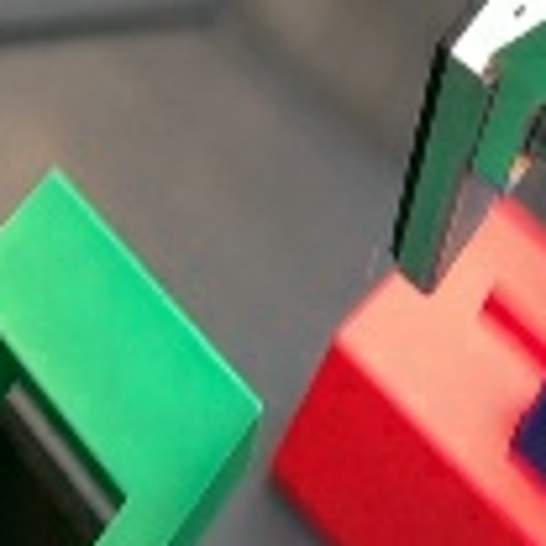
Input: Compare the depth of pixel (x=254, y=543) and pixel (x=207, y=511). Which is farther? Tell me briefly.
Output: It's pixel (x=254, y=543).
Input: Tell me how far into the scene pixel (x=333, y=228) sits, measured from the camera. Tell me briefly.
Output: Somewhere near 48.2 cm.
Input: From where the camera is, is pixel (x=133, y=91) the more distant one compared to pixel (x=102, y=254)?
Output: yep
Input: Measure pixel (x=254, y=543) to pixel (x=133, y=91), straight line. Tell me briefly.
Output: ~24.0 cm
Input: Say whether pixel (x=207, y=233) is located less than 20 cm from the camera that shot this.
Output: nope
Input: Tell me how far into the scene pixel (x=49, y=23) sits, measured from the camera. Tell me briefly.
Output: Roughly 44.1 cm from the viewpoint.
